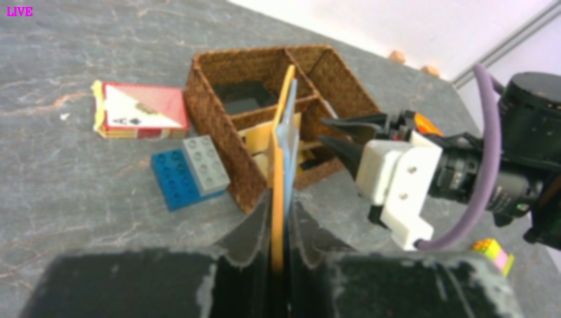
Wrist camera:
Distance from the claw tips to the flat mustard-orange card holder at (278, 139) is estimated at 3.1cm.
